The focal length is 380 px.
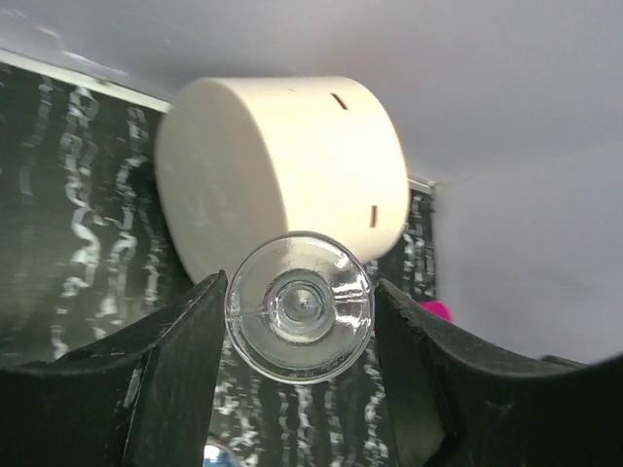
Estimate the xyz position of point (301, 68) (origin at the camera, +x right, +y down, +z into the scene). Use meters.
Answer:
(-0.004, -0.211, 0.479)

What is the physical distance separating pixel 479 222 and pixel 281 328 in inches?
32.73

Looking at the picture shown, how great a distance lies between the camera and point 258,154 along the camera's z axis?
0.975 feet

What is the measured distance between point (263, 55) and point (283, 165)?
0.750 ft

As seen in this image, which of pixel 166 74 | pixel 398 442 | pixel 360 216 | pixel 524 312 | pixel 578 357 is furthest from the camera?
pixel 524 312

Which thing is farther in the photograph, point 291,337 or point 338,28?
point 338,28

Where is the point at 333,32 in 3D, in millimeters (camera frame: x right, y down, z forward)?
(32, -226, 421)

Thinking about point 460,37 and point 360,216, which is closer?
point 360,216

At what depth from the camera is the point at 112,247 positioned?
0.435 metres

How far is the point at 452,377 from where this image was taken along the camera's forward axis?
0.216ft

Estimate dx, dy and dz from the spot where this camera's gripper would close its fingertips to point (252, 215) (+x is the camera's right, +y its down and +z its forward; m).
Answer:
(-0.042, -0.036, 0.175)

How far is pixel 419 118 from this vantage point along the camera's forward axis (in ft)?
2.027

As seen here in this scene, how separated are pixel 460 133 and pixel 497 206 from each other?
0.246m

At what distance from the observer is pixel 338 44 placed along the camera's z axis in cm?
44.1

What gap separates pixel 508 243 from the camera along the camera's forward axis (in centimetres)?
80.5

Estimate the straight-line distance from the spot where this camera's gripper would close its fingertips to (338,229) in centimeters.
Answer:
19.1

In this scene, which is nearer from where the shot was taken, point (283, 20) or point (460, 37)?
point (283, 20)

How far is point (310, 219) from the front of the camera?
0.308m

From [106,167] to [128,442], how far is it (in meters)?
0.443

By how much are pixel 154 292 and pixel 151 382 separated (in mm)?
416

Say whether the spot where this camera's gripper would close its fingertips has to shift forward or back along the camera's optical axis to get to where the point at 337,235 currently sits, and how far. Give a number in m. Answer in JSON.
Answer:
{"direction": "forward", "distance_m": 0.189}

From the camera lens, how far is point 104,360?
6.9cm

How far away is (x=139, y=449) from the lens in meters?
0.070

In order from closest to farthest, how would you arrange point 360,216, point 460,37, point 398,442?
point 398,442 < point 360,216 < point 460,37

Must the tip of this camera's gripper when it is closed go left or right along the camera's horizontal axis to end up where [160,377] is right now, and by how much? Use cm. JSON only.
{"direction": "left", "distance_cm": 2.7}

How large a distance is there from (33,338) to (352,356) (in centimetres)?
37.8

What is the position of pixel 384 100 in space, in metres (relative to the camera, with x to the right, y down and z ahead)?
(0.117, -0.200, 0.560)
